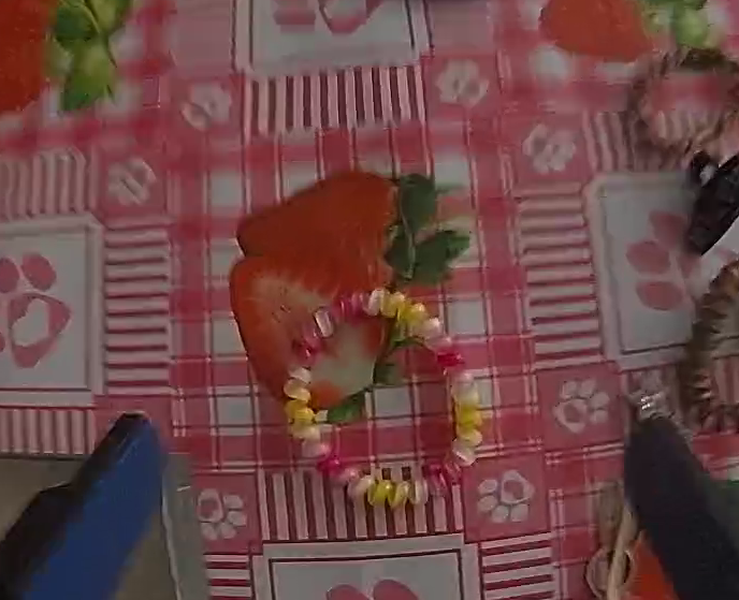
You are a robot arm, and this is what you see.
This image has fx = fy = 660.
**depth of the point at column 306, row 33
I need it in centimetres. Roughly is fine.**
Its depth is about 24 centimetres.

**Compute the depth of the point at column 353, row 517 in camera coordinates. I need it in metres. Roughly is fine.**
It's roughly 0.21 metres from the lens.

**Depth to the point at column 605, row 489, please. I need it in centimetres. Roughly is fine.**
It's roughly 21 centimetres from the lens.

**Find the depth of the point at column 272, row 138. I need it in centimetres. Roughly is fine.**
I'd estimate 24 centimetres.

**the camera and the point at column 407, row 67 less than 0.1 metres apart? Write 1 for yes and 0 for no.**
0

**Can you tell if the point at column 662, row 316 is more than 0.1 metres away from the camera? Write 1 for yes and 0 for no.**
1

